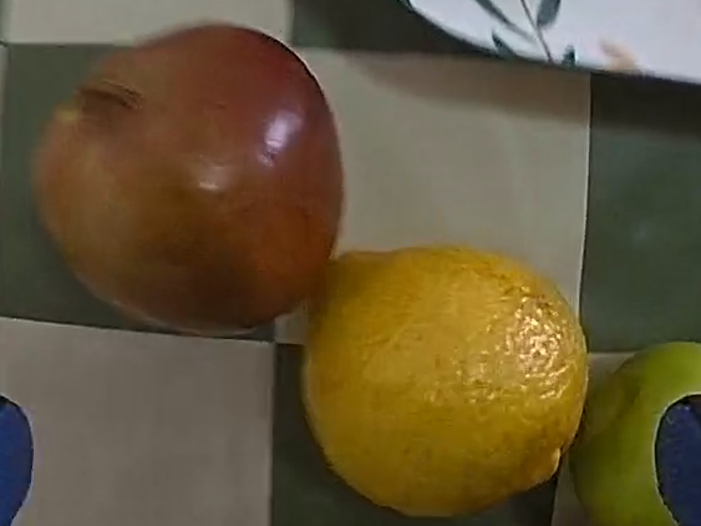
Question: Tap the pomegranate seen at (193,178) on its side nearest the lemon seen at (446,380). Does it scoot left or right as the camera sees it?
Answer: left

Question: If a line-scan sensor read this frame column by column starting from the right edge, which would it capture first, the lemon seen at (446,380) or the pomegranate seen at (193,178)?
Answer: the lemon

Question: Going from the top of the image toward the bottom, which do you get to later: the lemon seen at (446,380) or the pomegranate seen at (193,178)?
Answer: the lemon

